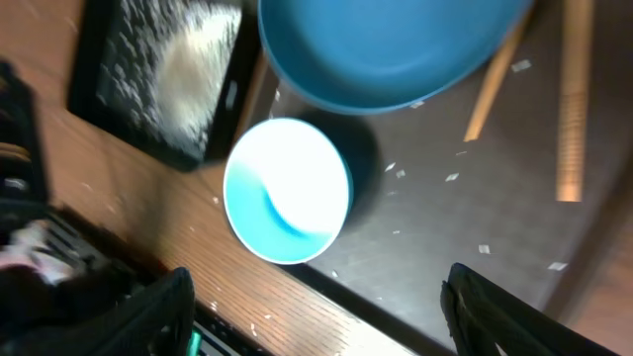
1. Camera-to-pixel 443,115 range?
25.1 cm.
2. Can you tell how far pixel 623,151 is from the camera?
20.3 cm.
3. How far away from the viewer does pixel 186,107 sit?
37.3 cm.
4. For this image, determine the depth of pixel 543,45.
22.0 cm.
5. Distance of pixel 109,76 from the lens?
43.8 cm.
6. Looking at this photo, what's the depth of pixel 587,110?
21.1 cm.
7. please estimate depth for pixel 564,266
21.8 cm.
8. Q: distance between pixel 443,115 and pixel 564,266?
13.4 cm.
